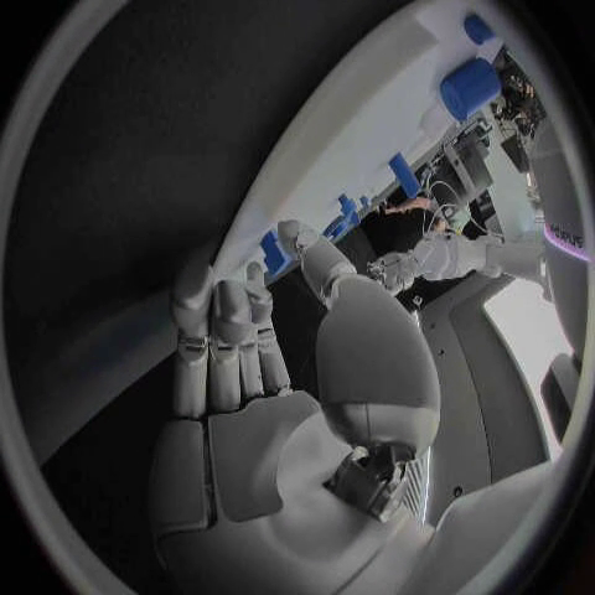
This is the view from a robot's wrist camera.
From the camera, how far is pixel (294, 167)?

0.066 m.

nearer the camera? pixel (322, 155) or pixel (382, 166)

Pixel (322, 155).

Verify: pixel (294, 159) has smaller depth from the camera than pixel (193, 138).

No.

